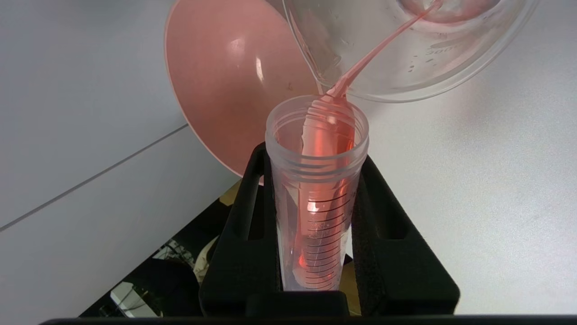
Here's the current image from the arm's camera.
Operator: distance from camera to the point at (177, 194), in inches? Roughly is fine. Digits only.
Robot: 22
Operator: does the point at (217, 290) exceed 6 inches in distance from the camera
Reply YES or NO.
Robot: NO
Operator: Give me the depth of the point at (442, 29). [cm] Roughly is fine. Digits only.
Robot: 17
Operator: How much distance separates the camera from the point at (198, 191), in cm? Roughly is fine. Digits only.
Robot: 64
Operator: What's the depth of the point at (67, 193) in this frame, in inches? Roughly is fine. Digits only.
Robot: 13
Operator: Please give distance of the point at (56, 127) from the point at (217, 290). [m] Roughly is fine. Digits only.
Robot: 0.28
